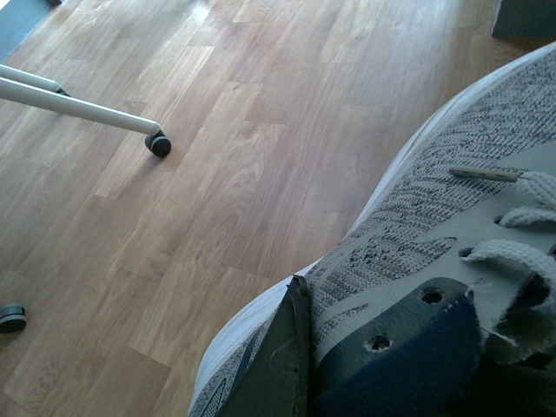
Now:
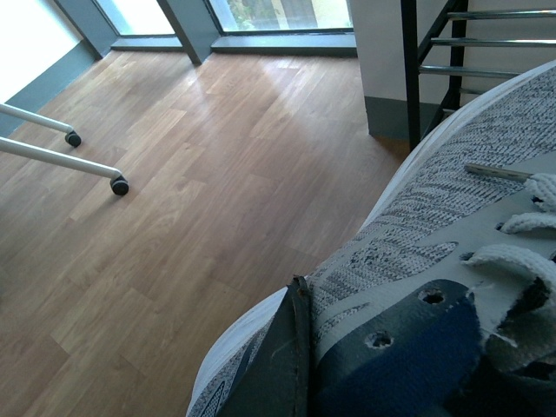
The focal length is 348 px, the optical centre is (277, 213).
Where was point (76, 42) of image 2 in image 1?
out of view
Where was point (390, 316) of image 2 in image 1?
on the gripper
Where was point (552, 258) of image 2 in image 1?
on the gripper
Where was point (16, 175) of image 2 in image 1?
out of view
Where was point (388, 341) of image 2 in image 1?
on the gripper
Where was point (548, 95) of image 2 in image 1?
moved
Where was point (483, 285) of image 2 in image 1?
on the gripper
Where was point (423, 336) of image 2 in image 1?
on the gripper
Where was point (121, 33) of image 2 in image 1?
out of view
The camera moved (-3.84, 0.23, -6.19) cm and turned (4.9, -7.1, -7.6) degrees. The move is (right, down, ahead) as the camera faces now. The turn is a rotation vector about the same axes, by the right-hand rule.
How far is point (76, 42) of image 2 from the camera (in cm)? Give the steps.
Match in image 1: out of view, so can't triangulate
Depth by eye: about 188.6 cm
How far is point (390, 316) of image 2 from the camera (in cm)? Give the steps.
Match in image 1: it moves with the camera, so can't triangulate
Depth by eye: about 6.9 cm
